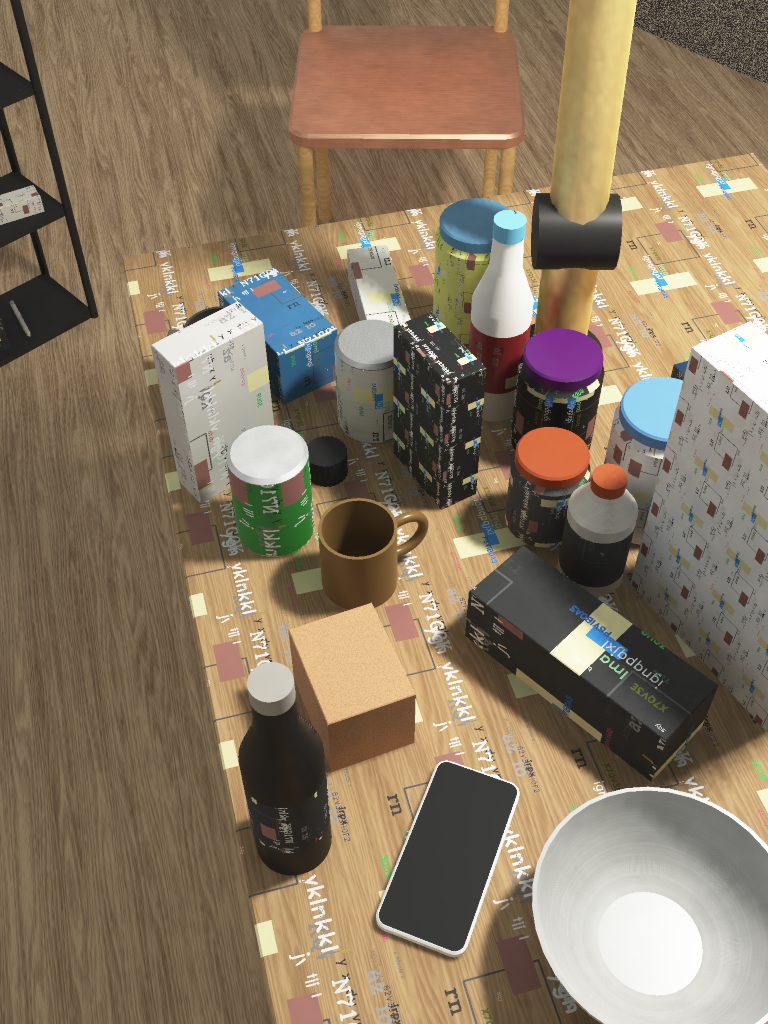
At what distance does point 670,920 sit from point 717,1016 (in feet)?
0.260

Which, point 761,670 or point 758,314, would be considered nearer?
point 761,670

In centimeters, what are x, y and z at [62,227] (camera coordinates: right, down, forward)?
(-75.2, -66.6, 270.5)

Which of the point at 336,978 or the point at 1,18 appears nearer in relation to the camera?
the point at 336,978

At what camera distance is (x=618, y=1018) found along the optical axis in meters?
0.801

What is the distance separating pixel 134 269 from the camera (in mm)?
1384

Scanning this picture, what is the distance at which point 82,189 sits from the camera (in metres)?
2.804

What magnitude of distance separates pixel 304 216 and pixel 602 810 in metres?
1.636

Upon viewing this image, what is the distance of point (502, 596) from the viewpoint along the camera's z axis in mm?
983

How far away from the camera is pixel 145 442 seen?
225.0 cm

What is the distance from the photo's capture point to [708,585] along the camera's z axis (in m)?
0.962

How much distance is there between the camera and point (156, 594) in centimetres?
201.1

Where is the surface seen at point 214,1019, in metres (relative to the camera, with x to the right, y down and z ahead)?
(-0.227, 0.681, 1.551)

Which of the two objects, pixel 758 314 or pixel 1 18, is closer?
pixel 758 314

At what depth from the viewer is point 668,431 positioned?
1002mm

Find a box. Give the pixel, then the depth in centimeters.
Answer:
(589, 661), 94.0 centimeters

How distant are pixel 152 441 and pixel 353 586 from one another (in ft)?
4.294

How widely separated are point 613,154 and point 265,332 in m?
0.389
